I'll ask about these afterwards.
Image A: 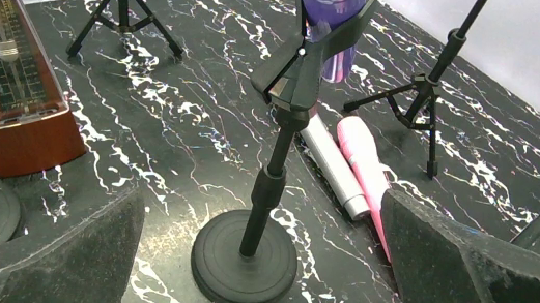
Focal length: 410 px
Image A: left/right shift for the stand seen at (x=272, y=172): right: 0.6cm
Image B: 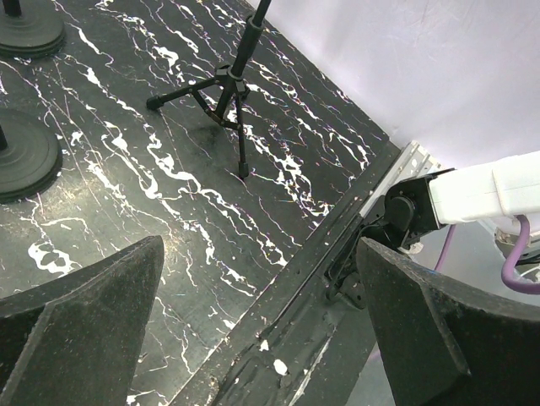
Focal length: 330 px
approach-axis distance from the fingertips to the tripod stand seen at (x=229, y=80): 29.4cm
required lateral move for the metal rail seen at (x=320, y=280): right
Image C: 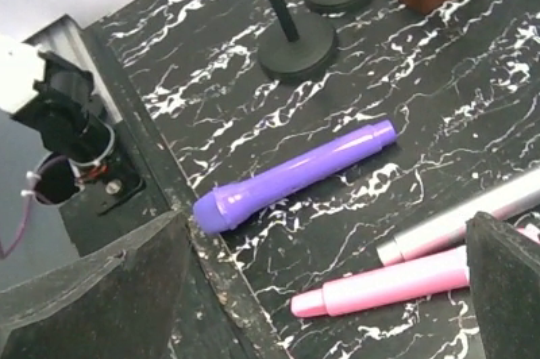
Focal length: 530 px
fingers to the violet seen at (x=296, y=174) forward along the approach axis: 27.2cm
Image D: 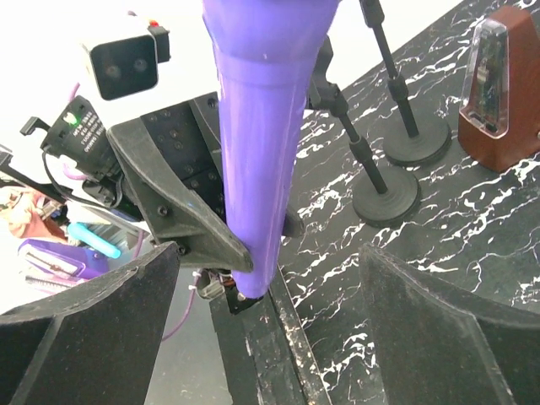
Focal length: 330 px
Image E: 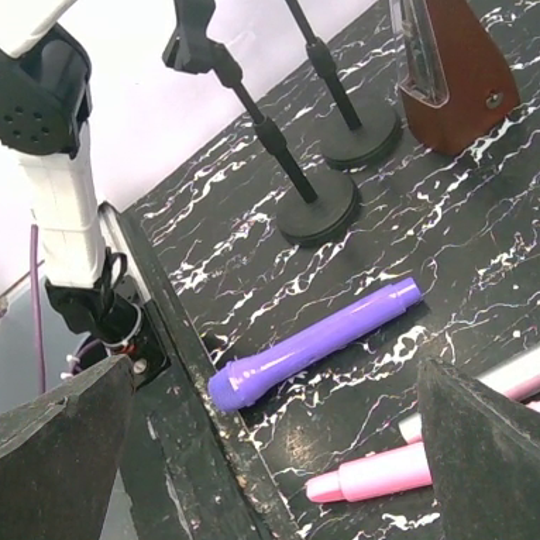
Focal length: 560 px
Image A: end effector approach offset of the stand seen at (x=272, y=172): 10.6cm
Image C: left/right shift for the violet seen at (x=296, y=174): left: 3.5cm
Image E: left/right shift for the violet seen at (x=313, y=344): right: 3.6cm
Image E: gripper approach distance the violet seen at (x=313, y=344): 23.4cm
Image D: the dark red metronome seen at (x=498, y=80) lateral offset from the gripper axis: right: 27.0cm
